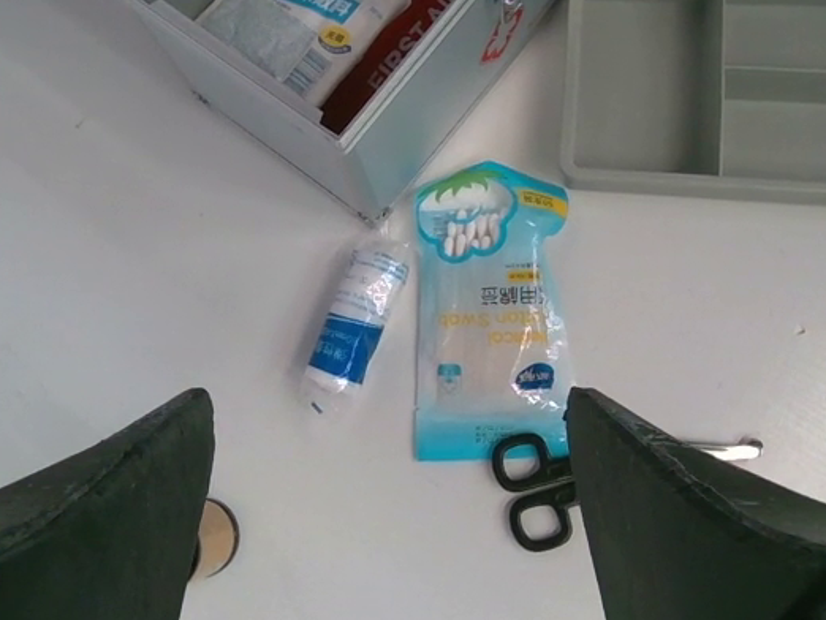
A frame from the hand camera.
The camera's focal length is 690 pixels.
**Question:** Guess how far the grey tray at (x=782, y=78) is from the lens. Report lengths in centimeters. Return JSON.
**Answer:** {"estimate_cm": 38.8}

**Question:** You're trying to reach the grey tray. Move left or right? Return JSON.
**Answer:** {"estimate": "right"}

